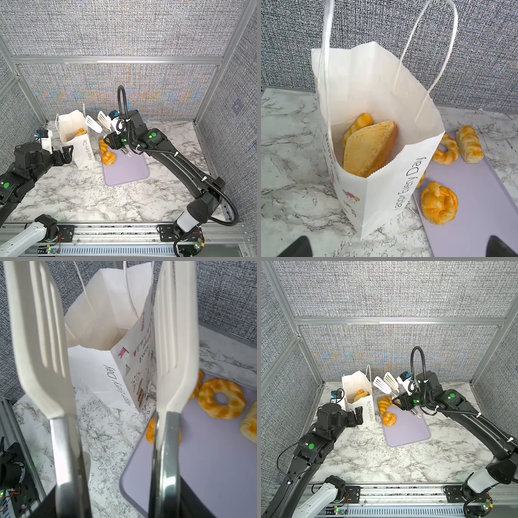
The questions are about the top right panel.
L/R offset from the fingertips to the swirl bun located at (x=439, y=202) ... 0.097 m right.
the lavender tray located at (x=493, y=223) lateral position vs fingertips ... 0.245 m right.
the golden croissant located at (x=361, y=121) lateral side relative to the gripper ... Left.
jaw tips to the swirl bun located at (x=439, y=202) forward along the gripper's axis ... 0.238 m.
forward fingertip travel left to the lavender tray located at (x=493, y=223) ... 0.252 m.
